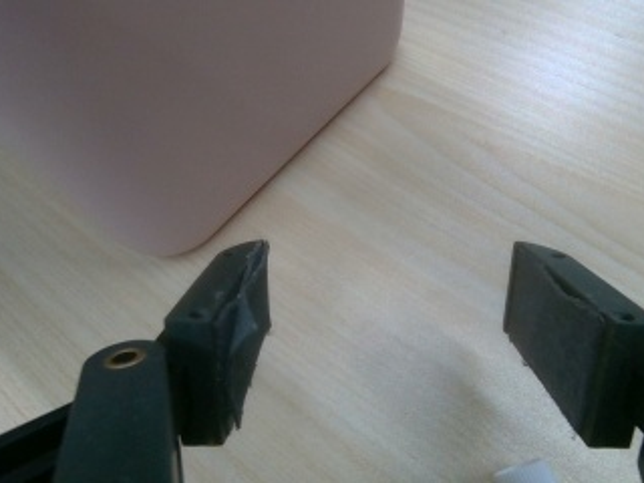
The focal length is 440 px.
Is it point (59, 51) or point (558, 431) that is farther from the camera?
point (558, 431)

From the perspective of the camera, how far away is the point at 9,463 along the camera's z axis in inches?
2.37

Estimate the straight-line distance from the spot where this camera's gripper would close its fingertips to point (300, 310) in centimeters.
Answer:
4.2

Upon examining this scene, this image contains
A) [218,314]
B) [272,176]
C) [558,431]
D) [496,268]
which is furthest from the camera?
[272,176]

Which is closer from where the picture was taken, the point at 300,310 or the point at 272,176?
the point at 300,310

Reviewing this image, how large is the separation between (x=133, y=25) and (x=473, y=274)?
117 millimetres

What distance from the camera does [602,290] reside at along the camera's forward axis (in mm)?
73

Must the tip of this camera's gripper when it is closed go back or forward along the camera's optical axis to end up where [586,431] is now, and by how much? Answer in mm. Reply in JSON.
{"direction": "back", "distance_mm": 42}

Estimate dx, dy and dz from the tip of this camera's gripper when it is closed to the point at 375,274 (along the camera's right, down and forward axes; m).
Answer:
(0.003, 0.005, 0.035)

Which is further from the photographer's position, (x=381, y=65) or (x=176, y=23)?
(x=381, y=65)

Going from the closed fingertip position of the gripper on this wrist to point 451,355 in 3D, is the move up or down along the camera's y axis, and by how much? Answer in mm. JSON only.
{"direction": "down", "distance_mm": 28}

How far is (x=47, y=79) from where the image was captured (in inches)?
3.01

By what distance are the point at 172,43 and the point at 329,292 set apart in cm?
8.7

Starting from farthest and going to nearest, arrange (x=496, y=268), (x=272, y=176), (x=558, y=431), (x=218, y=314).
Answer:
(x=272, y=176)
(x=496, y=268)
(x=558, y=431)
(x=218, y=314)

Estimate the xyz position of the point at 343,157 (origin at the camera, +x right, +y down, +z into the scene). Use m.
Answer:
(0.009, -0.033, 0.172)

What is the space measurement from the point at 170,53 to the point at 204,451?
0.104 meters

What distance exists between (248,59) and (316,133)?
73 millimetres

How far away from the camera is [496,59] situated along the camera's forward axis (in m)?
0.191

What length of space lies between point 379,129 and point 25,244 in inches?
5.54

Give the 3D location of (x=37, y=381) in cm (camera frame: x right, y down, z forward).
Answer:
(-8.8, 4.4, 14.0)

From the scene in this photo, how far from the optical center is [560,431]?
0.118m

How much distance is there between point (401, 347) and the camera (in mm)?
134

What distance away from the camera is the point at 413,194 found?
16.1cm

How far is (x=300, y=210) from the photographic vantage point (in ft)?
0.531

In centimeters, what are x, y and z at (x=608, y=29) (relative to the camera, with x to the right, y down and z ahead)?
(13.4, -9.9, 19.5)

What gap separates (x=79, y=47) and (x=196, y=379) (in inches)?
2.28

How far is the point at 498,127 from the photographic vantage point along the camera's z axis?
17.2cm
